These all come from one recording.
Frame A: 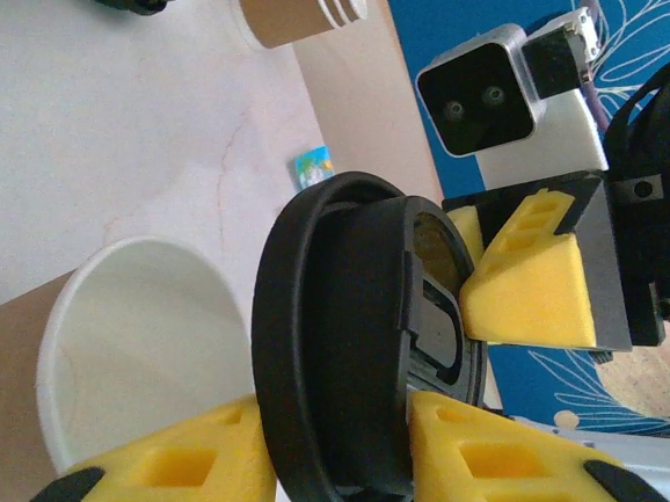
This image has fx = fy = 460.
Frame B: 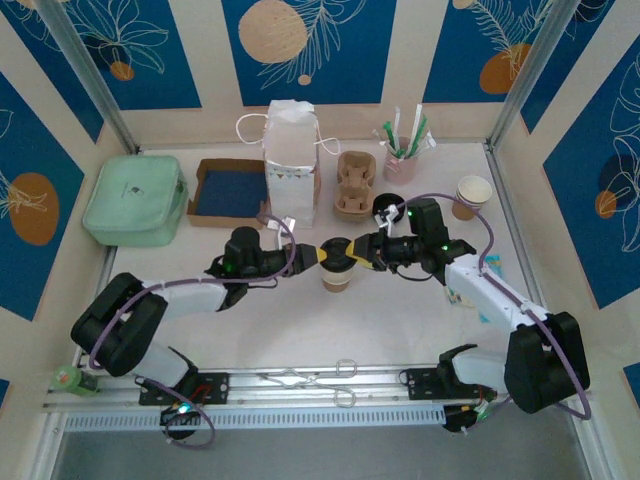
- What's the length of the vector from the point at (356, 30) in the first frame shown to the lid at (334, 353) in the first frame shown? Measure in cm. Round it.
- ~64 cm
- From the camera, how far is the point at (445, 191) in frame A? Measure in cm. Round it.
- ~66 cm
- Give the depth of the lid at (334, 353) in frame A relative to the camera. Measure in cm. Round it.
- ~9 cm
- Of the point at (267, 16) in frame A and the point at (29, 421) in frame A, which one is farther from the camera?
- the point at (267, 16) in frame A
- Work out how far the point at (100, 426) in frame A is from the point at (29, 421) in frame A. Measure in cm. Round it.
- ~10 cm
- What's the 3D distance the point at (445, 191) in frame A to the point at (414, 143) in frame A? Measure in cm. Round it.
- ~8 cm
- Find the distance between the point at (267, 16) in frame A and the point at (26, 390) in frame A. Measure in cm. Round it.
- ~43 cm
